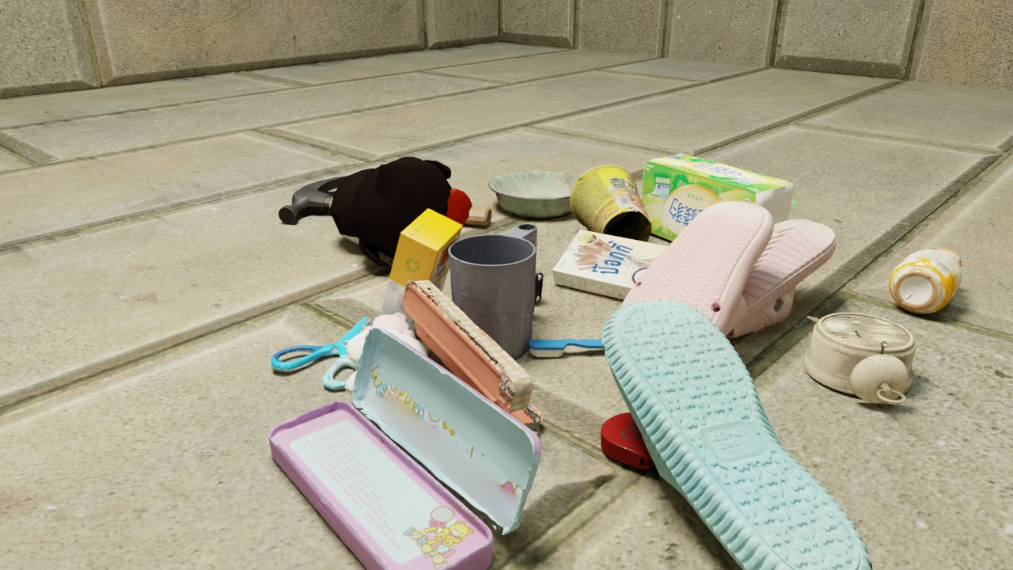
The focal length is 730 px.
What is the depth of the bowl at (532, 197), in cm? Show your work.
Opposite edges: (488, 185), (574, 185)
True size ≈ 13.3 cm
Size in pixels = 574 - 488 = 86 px
Distance = focal length · true size / size in pixels = 730 · 13.3 / 86 = 112.9 cm
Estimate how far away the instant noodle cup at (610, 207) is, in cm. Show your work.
Opposite edges: (569, 204), (644, 205)
True size ≈ 10.0 cm
Size in pixels = √((644 - 569)² + (205 - 204)²) = 75 px
Distance = focal length · true size / size in pixels = 730 · 10.0 / 75 = 97.3 cm
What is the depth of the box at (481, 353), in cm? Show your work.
Opposite edges: (404, 291), (541, 420)
True size ≈ 16.6 cm
Size in pixels = √((541 - 404)² + (420 - 291)²) = 188 px
Distance = focal length · true size / size in pixels = 730 · 16.6 / 188 = 64.5 cm
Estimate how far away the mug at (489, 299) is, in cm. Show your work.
Opposite edges: (516, 226), (516, 359)
True size ≈ 13.3 cm
Size in pixels = 359 - 226 = 133 px
Distance = focal length · true size / size in pixels = 730 · 13.3 / 133 = 73.0 cm
